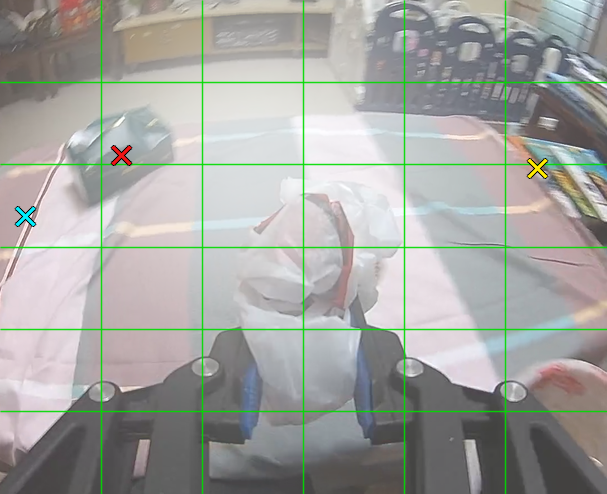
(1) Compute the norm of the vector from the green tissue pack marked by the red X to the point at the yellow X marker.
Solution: around 68.3 cm
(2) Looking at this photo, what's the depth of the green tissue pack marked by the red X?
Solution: around 40.8 cm
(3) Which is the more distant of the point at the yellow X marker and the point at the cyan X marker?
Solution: the point at the yellow X marker
